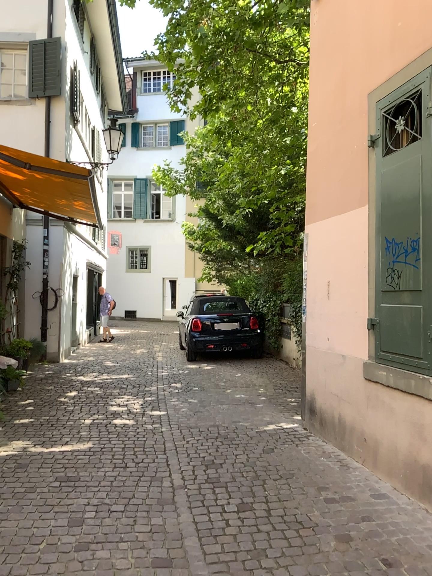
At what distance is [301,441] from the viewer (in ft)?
15.1

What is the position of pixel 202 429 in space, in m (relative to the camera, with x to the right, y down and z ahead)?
(-0.15, 1.48, 4.96)

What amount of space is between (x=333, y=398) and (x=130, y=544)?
244cm

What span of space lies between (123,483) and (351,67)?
13.1ft

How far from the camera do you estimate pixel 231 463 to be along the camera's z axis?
13.3 feet

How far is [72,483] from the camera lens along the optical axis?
11.6ft

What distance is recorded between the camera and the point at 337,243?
452cm

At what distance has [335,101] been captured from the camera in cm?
461

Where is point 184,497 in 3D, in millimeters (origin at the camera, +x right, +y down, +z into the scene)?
(-228, 1485, 3385)

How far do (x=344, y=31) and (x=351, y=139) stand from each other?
1.11m

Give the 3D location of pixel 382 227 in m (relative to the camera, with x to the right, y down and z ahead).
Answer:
(1.27, -0.45, 3.69)

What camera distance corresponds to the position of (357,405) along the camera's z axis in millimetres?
4094

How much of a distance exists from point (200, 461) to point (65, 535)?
149cm

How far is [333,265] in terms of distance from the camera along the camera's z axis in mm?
4625

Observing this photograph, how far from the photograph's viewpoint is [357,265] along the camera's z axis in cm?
413

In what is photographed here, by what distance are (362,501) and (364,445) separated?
0.73m

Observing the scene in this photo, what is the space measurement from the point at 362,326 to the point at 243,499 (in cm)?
170

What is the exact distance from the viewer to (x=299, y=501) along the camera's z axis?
10.9ft
